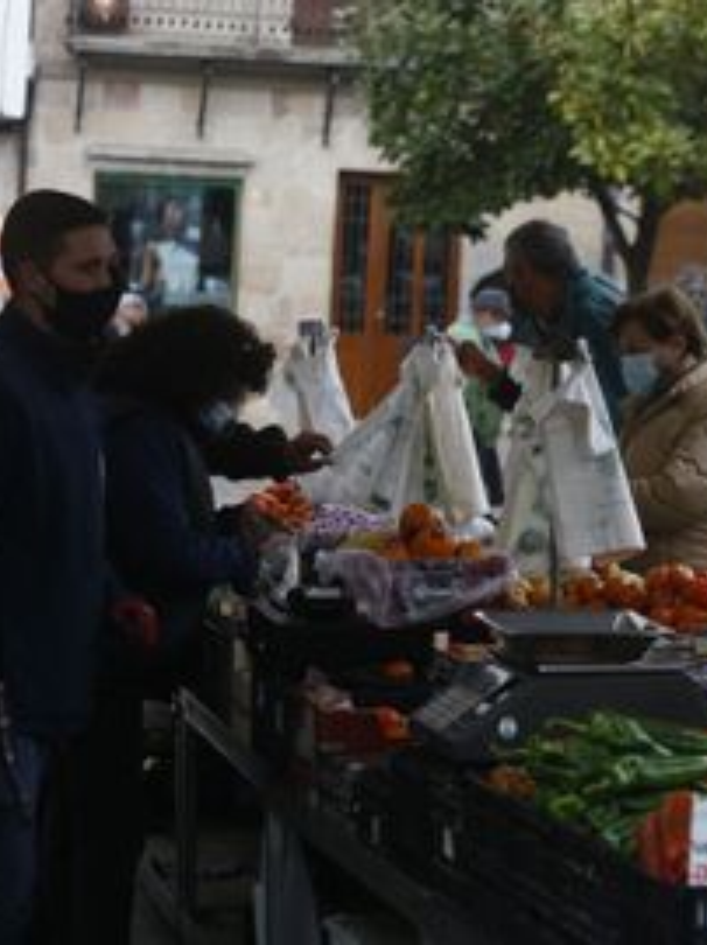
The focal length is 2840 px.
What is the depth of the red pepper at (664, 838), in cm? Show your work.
Opposite edges: (675, 791), (667, 883)
Real size ≈ 12.0 cm
Size in pixels = √((675 − 667)² + (883 − 791)²) = 92 px
Distance = focal length × real size ÷ size in pixels = 2840 × 12.0 ÷ 92 = 370.4 cm
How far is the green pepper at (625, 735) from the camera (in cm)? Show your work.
Opposite edges: (588, 729), (668, 747)
Real size ≈ 12.2 cm
Size in pixels = √((668 − 588)² + (747 − 729)²) = 82 px
Distance = focal length × real size ÷ size in pixels = 2840 × 12.2 ÷ 82 = 422.5 cm
